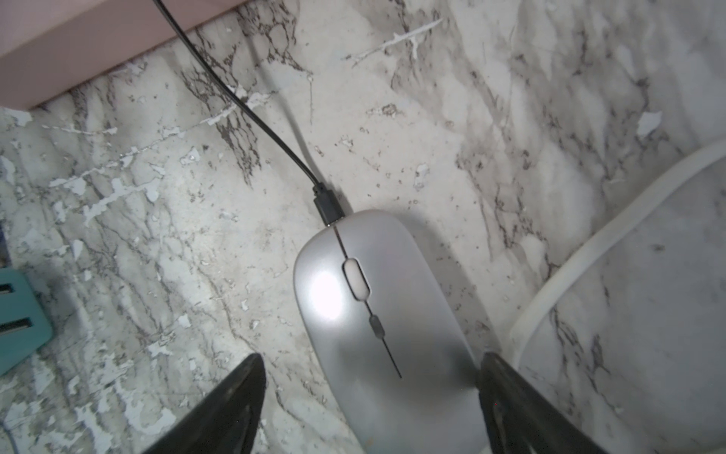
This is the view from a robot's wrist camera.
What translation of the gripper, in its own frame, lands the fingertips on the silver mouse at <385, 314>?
0.3 inches right, 0.8 inches up and 0.3 inches forward.
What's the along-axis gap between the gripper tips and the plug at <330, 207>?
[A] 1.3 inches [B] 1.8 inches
[B] 1.8 inches
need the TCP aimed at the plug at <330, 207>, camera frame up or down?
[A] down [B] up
[B] up
